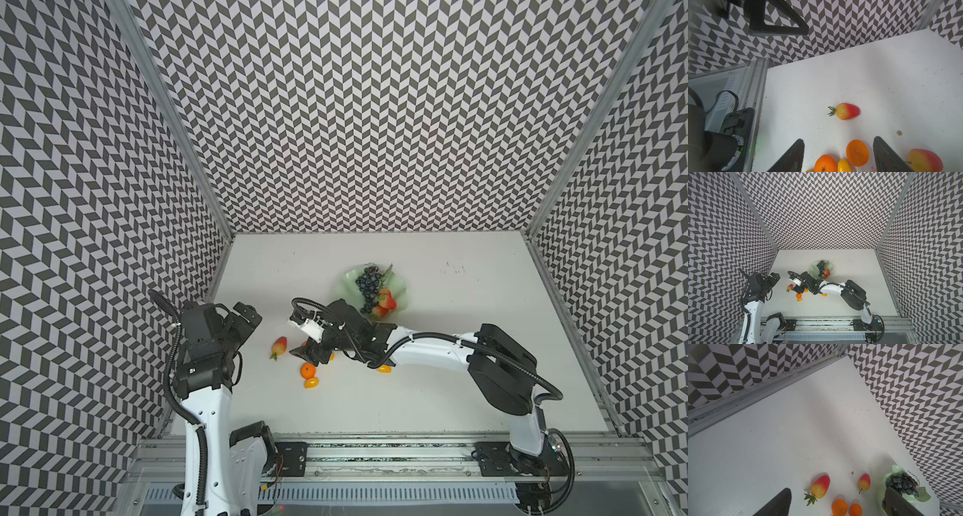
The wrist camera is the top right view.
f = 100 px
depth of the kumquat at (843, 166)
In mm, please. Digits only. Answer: 179
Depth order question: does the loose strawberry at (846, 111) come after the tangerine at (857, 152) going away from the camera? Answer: Yes.
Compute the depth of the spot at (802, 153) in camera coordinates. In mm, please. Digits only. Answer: 93
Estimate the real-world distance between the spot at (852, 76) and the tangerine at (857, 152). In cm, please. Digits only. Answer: 20.1
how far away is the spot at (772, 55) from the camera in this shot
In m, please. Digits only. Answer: 0.420
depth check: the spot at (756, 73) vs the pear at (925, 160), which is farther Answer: spot at (756, 73)
